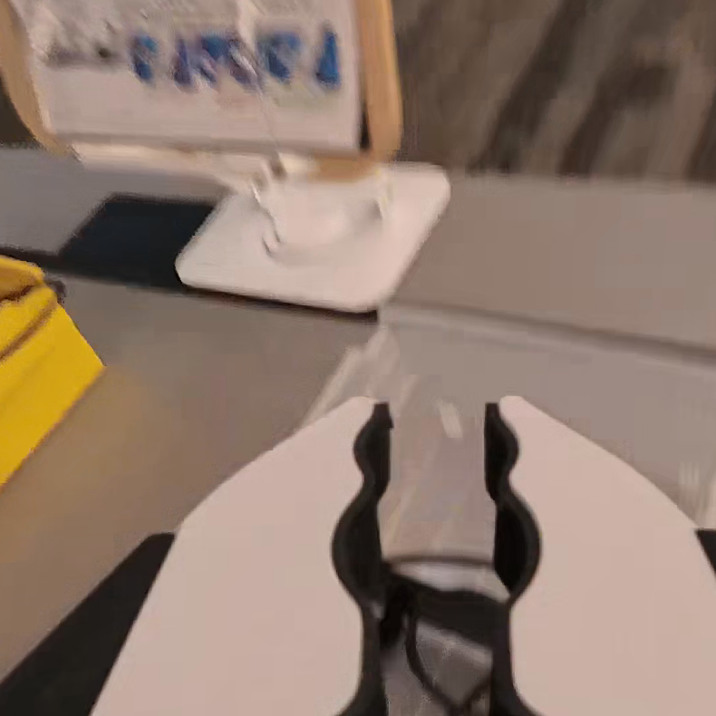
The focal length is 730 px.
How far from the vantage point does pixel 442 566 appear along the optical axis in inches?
15.34

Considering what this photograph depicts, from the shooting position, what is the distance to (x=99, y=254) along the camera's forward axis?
77.4 centimetres

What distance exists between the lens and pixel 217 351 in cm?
62.1

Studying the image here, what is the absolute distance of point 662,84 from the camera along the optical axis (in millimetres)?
1896

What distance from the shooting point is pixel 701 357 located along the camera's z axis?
0.458 meters

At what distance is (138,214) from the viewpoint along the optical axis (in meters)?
0.802
